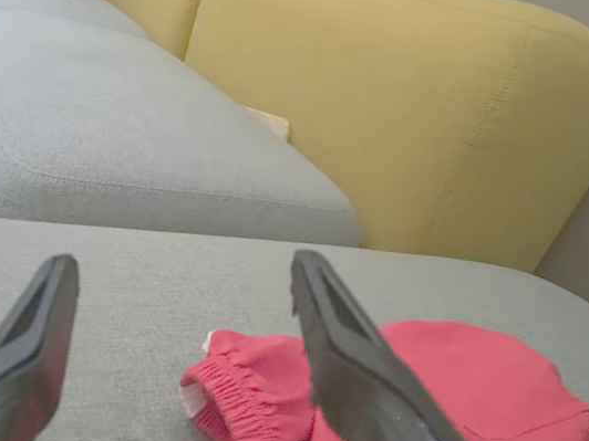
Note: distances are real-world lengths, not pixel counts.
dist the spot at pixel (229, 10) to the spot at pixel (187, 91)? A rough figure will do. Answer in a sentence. The spot at pixel (229, 10) and the spot at pixel (187, 91) sit about 0.50 m from each other.
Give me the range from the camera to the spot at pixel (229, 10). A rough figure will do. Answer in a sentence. The picture puts the spot at pixel (229, 10) at a depth of 1.43 m.
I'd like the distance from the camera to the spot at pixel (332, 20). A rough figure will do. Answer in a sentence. The spot at pixel (332, 20) appears at a camera distance of 1.06 m.
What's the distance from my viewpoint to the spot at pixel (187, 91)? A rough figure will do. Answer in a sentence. In camera coordinates, the spot at pixel (187, 91) has a depth of 1.04 m.
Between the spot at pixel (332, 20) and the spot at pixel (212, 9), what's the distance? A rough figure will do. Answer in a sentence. Between the spot at pixel (332, 20) and the spot at pixel (212, 9), the distance is 0.60 m.
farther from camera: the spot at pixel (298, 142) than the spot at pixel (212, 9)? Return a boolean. False
